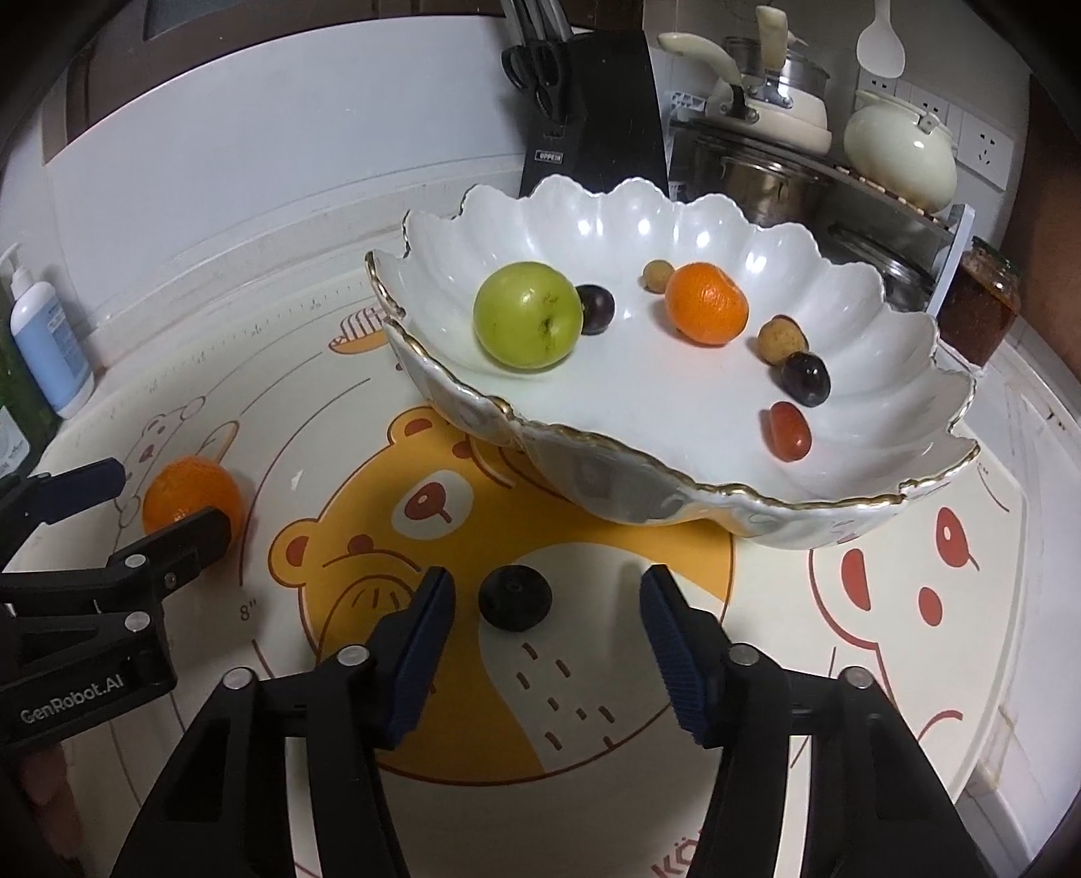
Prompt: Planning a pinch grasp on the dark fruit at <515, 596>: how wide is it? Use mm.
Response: 22 millimetres

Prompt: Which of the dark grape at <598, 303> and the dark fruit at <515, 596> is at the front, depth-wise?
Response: The dark fruit

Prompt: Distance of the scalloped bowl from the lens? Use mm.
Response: 173 millimetres

